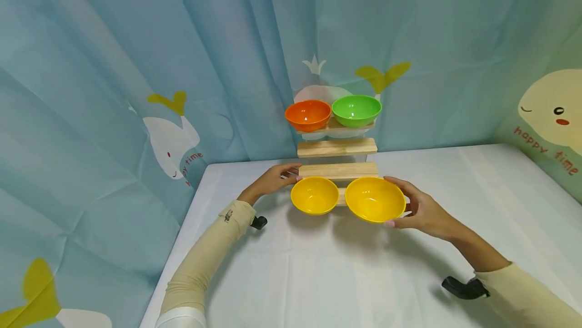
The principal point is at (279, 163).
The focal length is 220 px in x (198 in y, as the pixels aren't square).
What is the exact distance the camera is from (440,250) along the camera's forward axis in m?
0.471

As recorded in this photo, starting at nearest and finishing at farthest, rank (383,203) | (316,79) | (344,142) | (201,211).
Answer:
(383,203)
(316,79)
(344,142)
(201,211)

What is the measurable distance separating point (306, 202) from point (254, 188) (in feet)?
0.446

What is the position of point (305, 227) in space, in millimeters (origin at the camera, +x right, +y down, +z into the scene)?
(68, 188, 571)

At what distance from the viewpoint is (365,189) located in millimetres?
457

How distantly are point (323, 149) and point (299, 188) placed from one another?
12.9cm

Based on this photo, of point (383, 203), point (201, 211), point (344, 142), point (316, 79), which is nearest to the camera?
point (383, 203)

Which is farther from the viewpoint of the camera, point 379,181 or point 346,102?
point 346,102

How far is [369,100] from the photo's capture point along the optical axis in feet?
1.678

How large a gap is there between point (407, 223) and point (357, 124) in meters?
0.266

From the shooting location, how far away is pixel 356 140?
568mm

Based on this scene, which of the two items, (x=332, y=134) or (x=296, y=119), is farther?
(x=332, y=134)

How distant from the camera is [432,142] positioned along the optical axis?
2.193ft

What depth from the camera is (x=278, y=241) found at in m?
0.556

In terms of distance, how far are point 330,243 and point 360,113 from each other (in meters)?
0.359

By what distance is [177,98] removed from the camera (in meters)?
0.600

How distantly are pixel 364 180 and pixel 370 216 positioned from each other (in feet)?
0.276

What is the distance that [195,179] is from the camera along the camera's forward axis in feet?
2.688

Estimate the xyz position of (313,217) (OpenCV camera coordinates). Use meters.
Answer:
(0.090, 0.163, 0.587)

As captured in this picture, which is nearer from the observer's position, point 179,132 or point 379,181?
point 379,181

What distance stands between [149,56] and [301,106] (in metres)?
0.381

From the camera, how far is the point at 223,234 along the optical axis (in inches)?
17.00

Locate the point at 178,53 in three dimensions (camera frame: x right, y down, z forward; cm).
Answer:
(-23.4, -28.0, 49.7)
